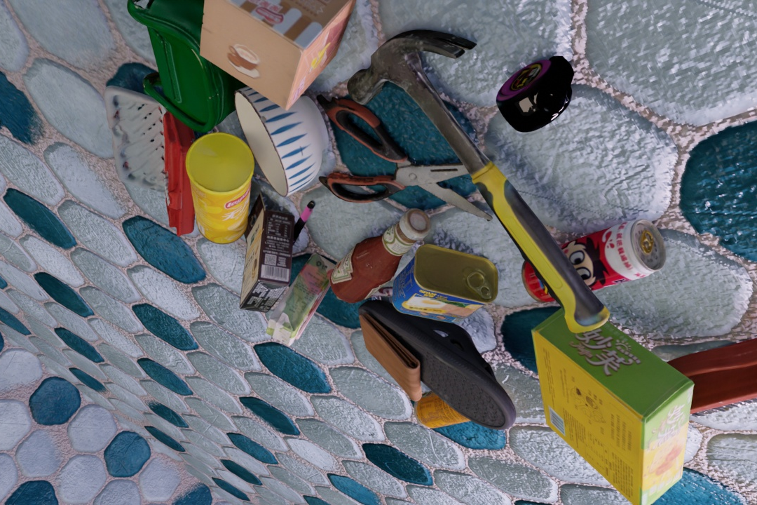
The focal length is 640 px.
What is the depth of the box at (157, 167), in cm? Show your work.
Edge pixels: (152, 97), (176, 234)
Actual span across the line of sight ≈ 18.2 cm
Span in pixels = √((176 - 152)² + (234 - 97)²) = 139 px
Distance = focal length × actual span / span in pixels = 640 × 18.2 / 139 = 83.8 cm
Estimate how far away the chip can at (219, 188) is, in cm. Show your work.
Edge pixels: (219, 132), (219, 243)
Actual span across the line of sight ≈ 13.5 cm
Span in pixels = 243 - 132 = 111 px
Distance = focal length × actual span / span in pixels = 640 × 13.5 / 111 = 77.8 cm
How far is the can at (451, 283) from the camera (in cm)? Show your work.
Edge pixels: (393, 283), (498, 283)
Actual span across the line of sight ≈ 12.1 cm
Span in pixels = 498 - 393 = 105 px
Distance = focal length × actual span / span in pixels = 640 × 12.1 / 105 = 73.8 cm
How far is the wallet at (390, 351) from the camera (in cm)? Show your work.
Edge pixels: (359, 317), (421, 388)
Actual span across the line of sight ≈ 13.0 cm
Span in pixels = √((421 - 359)² + (388 - 317)²) = 94 px
Distance = focal length × actual span / span in pixels = 640 × 13.0 / 94 = 88.5 cm
